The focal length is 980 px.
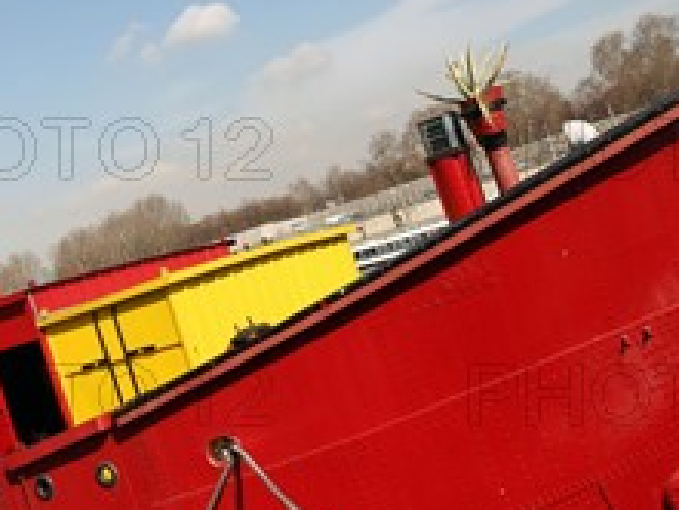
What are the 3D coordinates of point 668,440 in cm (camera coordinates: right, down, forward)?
(273, 159, 910)

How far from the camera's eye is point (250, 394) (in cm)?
890

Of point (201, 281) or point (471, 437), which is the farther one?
point (201, 281)

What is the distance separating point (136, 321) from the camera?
34.5 feet

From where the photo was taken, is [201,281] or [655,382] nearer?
[655,382]

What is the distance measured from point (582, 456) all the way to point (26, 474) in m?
5.45

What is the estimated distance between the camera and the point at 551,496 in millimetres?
9062

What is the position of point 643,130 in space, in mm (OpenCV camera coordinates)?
(2364, -1001, 8420)

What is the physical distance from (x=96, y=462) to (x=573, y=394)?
4.48m

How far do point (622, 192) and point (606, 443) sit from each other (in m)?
2.16

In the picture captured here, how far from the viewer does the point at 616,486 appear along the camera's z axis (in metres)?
9.12

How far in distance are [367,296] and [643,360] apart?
234 cm

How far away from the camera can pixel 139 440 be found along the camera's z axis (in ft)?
30.5

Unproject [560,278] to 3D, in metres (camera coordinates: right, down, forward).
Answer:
(1.77, 0.19, 8.60)

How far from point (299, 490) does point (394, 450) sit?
0.96 meters

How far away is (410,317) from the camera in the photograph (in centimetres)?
861

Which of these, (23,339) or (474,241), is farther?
(23,339)

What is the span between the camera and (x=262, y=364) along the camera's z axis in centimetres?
879

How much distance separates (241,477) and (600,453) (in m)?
3.12

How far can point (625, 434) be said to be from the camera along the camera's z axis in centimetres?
897

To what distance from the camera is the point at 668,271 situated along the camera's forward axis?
8754mm
